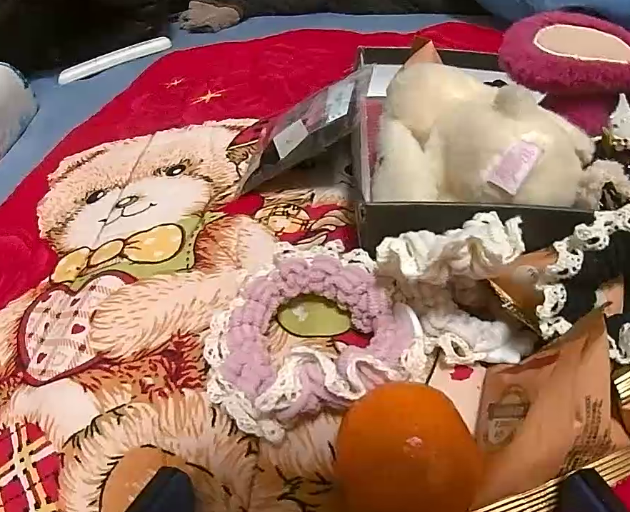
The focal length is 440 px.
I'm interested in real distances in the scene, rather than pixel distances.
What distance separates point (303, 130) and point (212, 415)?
14.0cm

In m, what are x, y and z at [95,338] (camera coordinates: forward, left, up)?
(0.149, 0.084, -0.027)

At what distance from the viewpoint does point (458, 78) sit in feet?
0.58

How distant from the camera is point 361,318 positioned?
0.444ft

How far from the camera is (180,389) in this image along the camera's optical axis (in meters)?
0.13

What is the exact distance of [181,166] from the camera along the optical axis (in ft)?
0.80

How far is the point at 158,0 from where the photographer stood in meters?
0.55

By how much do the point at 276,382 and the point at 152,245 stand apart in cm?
11.4

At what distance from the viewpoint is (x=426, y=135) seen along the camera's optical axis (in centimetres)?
16.8

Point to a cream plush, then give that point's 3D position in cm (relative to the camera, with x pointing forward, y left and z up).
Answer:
(476,151), at (13.9, -5.3, 3.7)

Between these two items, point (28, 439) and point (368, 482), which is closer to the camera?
point (368, 482)

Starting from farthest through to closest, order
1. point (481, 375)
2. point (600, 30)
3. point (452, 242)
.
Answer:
point (600, 30), point (481, 375), point (452, 242)

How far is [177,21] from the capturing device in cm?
68.4

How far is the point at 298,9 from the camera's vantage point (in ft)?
2.16

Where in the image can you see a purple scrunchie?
(305,337)

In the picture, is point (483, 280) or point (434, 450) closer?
point (434, 450)

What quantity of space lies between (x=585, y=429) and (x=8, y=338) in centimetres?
21.1

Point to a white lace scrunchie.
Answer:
[448, 273]

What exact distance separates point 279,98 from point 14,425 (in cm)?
26.4

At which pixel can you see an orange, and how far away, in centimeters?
(408, 459), 8.1 centimeters

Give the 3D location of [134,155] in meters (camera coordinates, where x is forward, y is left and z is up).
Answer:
(0.264, 0.118, 0.069)
